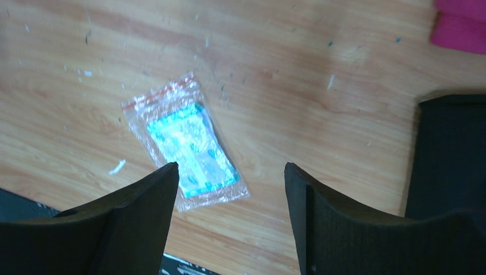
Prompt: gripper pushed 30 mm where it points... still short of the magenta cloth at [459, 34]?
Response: yep

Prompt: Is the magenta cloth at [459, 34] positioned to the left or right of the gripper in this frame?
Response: My answer: right.

